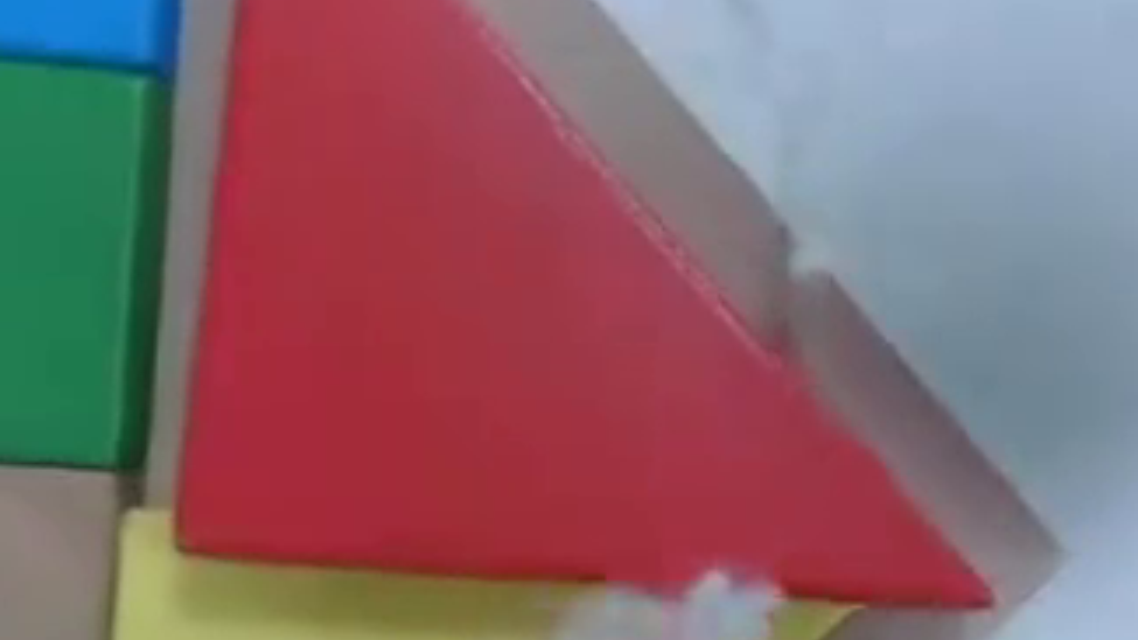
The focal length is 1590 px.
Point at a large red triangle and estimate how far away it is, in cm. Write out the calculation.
Position in the image: (474, 372)
Edge pixels: (238, 553), (633, 198)
Span in the image = sqrt((633 - 238)**2 + (553 - 198)**2) = 531 px
Real span ~ 4.6 cm
Distance = focal length * real span / span in the image = 1590 * 4.6 / 531 = 13.8 cm
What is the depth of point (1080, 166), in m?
0.143
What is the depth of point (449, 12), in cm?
13.8
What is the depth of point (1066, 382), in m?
0.144
